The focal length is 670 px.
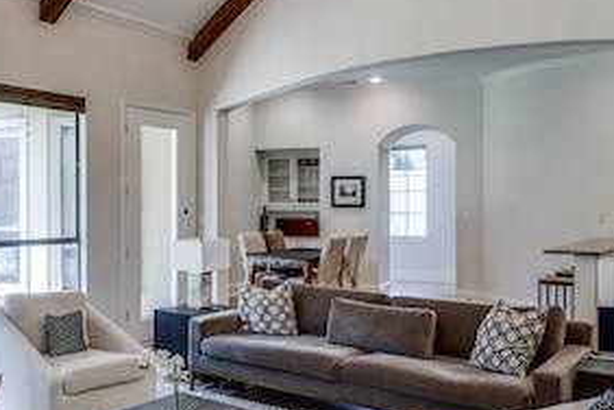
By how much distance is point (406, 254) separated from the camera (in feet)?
38.2

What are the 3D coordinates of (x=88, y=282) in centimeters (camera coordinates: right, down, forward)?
(-199, 70, 603)

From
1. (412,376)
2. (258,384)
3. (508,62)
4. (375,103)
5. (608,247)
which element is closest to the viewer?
(412,376)

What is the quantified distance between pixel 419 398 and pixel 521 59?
5406 mm

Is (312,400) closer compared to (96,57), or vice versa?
(312,400)

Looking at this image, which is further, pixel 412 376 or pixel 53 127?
pixel 53 127

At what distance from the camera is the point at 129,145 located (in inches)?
254

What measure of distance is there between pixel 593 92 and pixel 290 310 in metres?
5.02

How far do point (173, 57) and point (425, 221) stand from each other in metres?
6.04

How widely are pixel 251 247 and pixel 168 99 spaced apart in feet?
7.75

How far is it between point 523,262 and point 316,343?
4.78 m

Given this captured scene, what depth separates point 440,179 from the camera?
37.4 ft

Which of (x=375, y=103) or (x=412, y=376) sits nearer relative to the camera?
(x=412, y=376)

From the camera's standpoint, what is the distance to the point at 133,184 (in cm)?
649

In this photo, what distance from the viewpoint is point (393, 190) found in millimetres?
11876

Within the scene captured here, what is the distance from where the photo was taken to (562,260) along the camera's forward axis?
8.47m

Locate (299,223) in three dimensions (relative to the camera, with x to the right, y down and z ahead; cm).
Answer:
(-13, 29, 1037)

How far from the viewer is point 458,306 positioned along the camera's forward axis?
4559 millimetres

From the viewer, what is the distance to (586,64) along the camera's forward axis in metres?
8.07

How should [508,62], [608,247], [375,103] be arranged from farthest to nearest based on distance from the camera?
[375,103] > [508,62] > [608,247]

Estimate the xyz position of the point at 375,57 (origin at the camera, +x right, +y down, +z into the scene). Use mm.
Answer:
(586, -1271, 5848)

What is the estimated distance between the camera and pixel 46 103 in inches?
222

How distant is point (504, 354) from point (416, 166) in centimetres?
787
